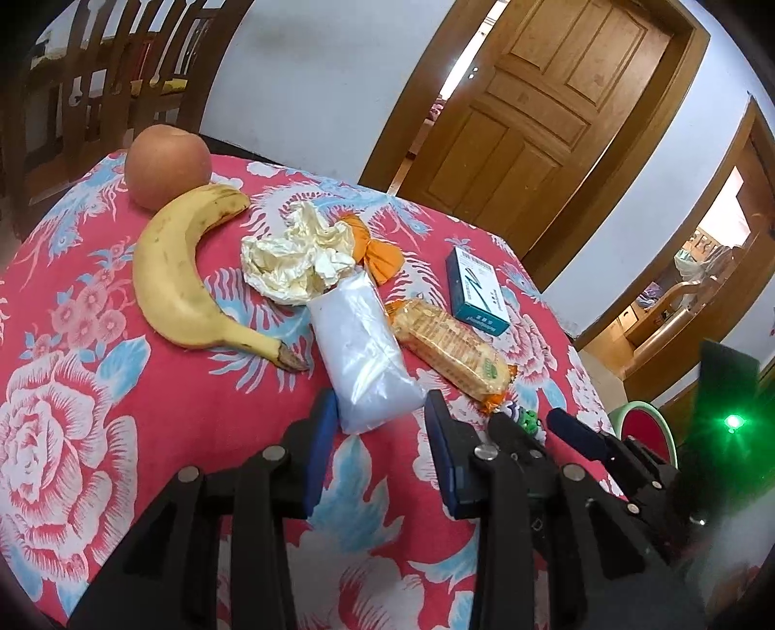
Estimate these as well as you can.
With the camera at the origin and axes x right, y down, z forward, what are the coordinates of the biscuit packet in centimeters? (2.5, 0.4, 18.6)
